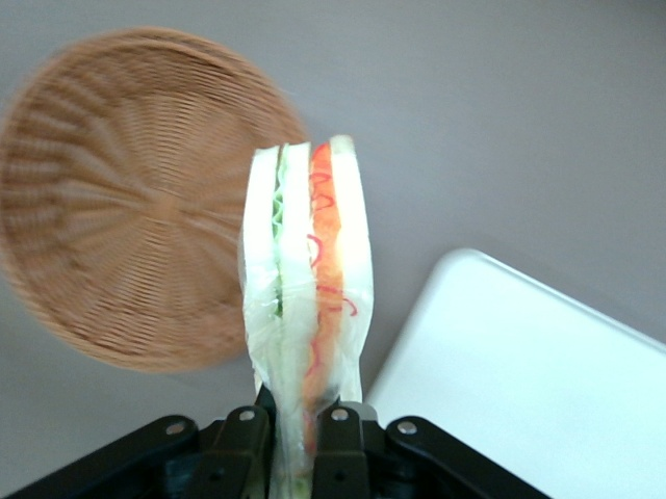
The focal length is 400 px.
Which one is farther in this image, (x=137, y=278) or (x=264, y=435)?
(x=137, y=278)

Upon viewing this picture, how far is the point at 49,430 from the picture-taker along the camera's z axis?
42.2 cm

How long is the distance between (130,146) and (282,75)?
0.525 feet

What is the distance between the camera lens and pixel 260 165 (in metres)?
0.18

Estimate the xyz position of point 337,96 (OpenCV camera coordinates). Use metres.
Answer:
(0.002, -0.153, 0.388)

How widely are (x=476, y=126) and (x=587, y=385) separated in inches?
11.16

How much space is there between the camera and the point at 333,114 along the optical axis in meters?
0.39

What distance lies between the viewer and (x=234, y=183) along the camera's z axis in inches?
15.07

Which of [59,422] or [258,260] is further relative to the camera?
[59,422]

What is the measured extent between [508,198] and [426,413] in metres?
0.23

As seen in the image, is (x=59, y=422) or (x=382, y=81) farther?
(x=59, y=422)

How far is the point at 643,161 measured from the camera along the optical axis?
0.39 m

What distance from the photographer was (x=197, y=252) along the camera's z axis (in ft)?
1.28

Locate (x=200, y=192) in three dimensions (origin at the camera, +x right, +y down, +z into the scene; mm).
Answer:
(-129, -59, 384)

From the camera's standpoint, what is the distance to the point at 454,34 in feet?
1.25

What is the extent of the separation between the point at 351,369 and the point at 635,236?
393 mm

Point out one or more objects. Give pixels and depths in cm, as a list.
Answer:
- tray [541,364]: 40.5 cm
- sandwich [307,301]: 14.1 cm
- basket [114,208]: 38.8 cm

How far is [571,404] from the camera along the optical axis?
1.338 ft
